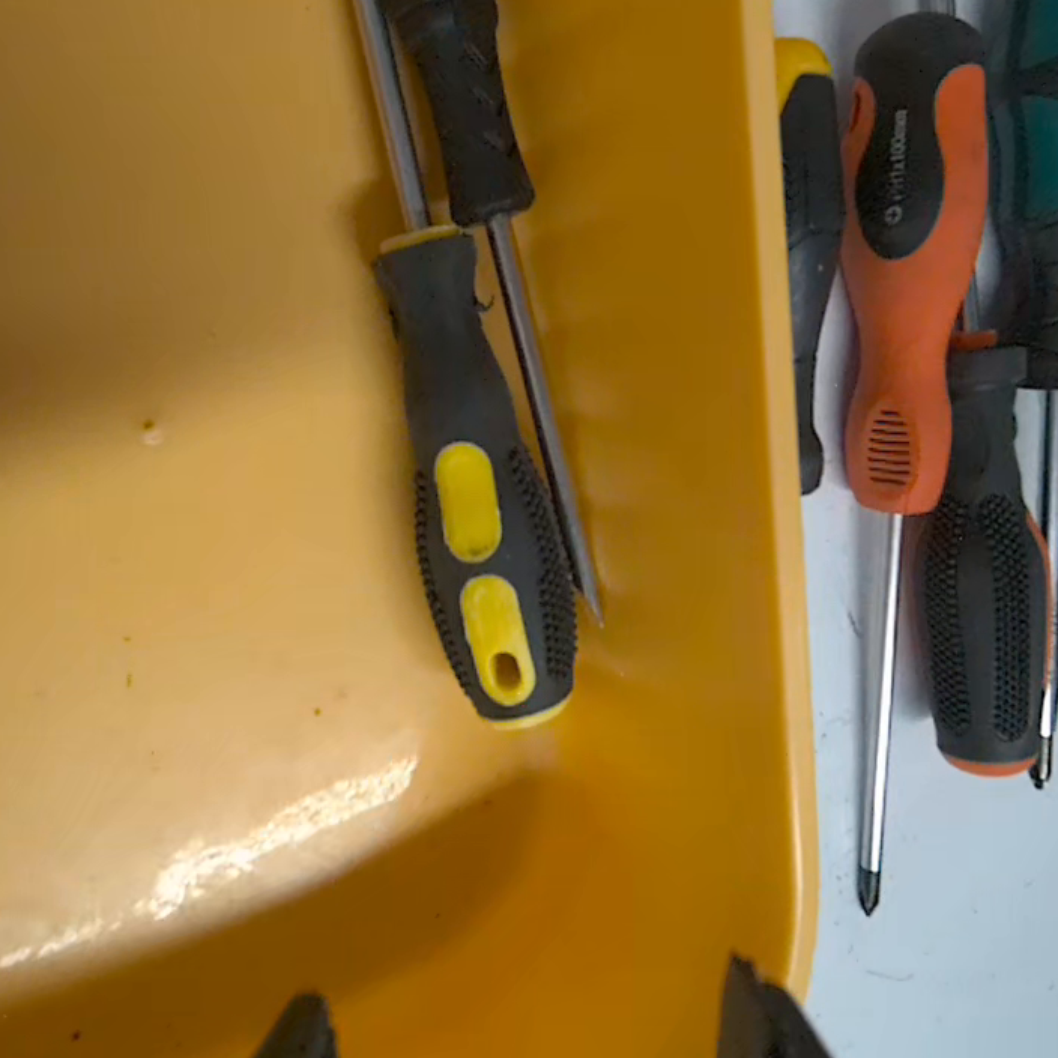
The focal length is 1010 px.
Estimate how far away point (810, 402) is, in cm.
21.1
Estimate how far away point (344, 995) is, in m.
0.188
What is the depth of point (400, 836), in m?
0.192
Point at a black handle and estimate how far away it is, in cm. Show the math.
Position in the image: (982, 547)
Edge pixels: (972, 351), (994, 774)
Span in pixels = sqrt((994 - 972)^2 + (774 - 351)^2) = 424 px
Actual span: about 9.2 cm
Distance = focal length * actual span / span in pixels = 1010 * 9.2 / 424 = 21.9 cm
